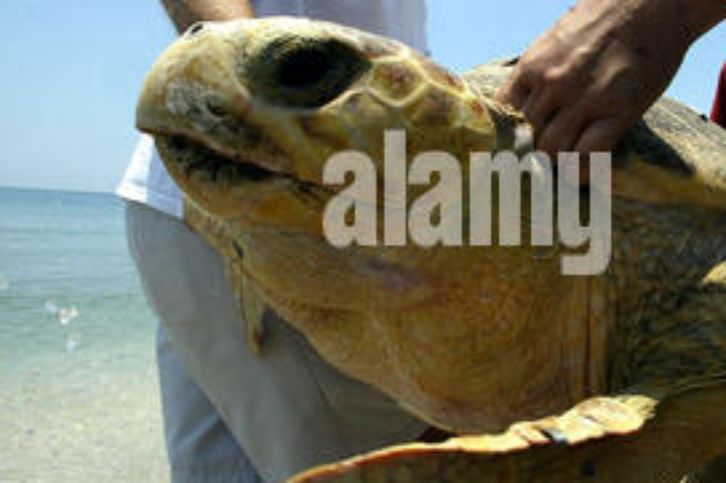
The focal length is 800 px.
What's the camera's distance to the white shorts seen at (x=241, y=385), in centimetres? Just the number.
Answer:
119.7
